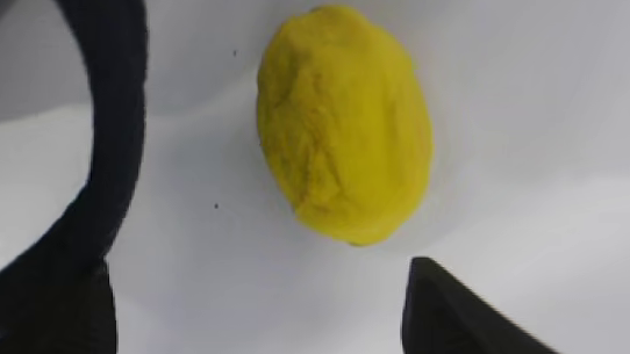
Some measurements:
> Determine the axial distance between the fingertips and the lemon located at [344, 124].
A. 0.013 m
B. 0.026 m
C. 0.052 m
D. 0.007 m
C.
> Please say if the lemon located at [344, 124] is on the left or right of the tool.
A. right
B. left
A.
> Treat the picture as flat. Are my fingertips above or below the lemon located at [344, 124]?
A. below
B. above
A.
